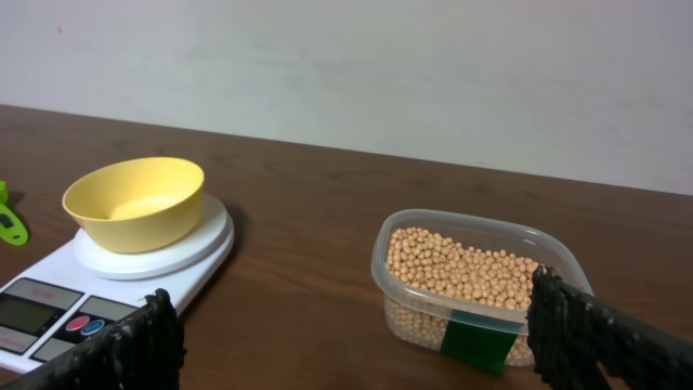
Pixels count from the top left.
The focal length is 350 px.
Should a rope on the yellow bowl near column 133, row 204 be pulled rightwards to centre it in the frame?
Yes
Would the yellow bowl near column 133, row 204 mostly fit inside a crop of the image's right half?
No
